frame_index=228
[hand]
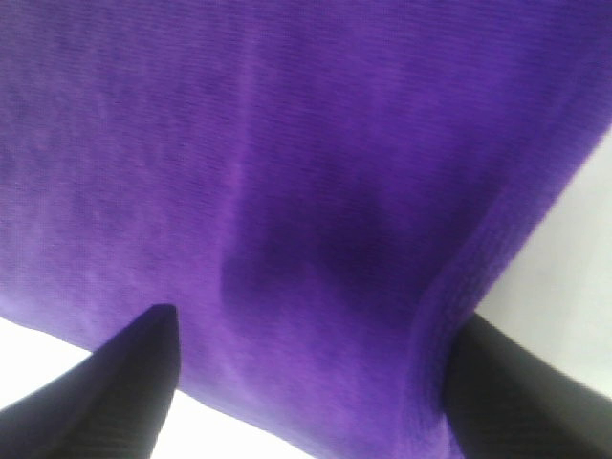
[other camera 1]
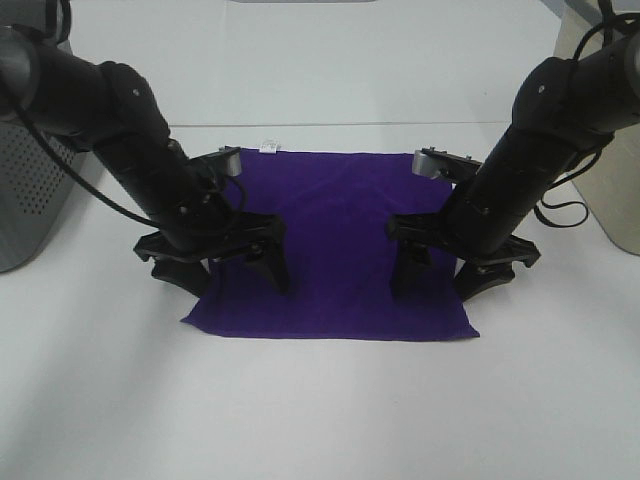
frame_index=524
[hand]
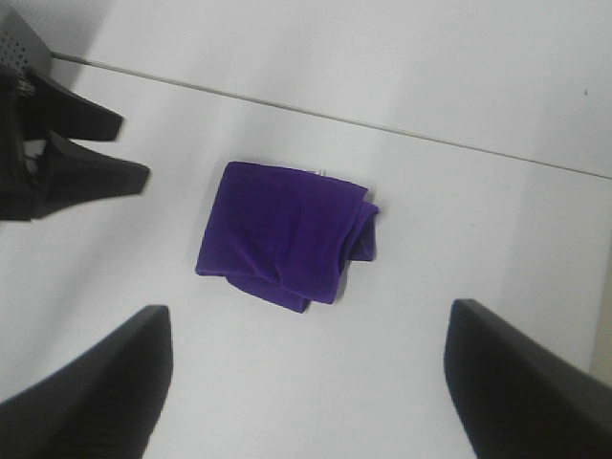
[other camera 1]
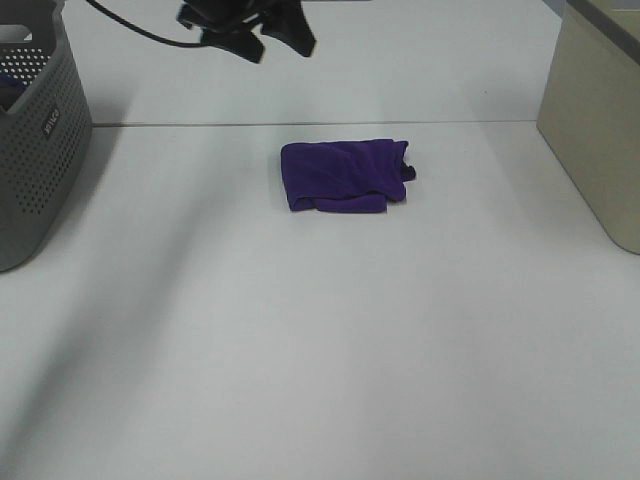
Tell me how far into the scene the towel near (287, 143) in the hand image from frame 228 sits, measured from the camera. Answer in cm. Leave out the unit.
11.3
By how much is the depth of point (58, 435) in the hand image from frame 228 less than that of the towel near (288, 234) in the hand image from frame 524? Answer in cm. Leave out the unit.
42.9
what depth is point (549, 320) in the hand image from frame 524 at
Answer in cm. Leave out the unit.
46.3
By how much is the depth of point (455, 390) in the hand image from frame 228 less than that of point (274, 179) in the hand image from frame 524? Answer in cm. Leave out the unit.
41.5
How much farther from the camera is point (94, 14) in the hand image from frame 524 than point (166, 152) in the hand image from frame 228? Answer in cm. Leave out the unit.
54.2
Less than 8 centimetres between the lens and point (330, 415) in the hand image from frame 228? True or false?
False
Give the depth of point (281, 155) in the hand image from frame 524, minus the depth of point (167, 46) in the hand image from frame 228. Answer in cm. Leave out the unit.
44.4
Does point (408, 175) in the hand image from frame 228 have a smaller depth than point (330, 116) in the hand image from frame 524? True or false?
True
